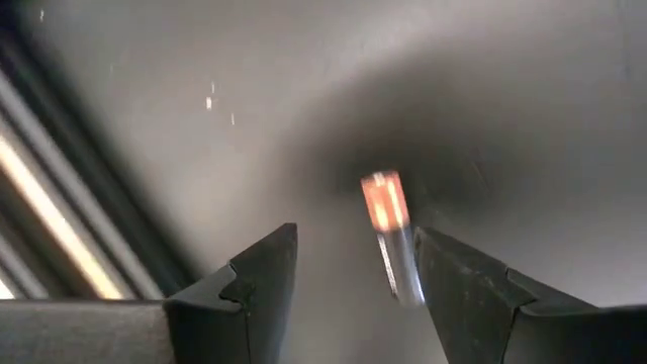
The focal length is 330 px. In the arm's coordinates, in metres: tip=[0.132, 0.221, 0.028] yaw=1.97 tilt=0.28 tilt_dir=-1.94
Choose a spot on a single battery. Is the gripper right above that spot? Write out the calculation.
Single battery: pixel (389, 228)
Where the gripper would land: (363, 222)
Offset right in the picture ~ 0.011 m
Offset up in the picture ~ 0.003 m
Picture right, in the arm's axes = (cos(yaw), sin(yaw)) = (cos(1.97), sin(1.97)) = (-0.389, 0.921)
Picture up, in the arm's axes = (-sin(yaw), cos(yaw)) = (-0.921, -0.389)
Move = offset right * picture right + offset up * picture up = 0.011 * (-0.389, 0.921) + 0.003 * (-0.921, -0.389) = (-0.007, 0.009) m
Target = tip + move = (0.132, 0.221) + (-0.007, 0.009) = (0.125, 0.230) m
Length of the move = sqrt((-0.007)**2 + 0.009**2) = 0.011 m
Lined up (within 0.02 m)? 0.011 < 0.02, so yes
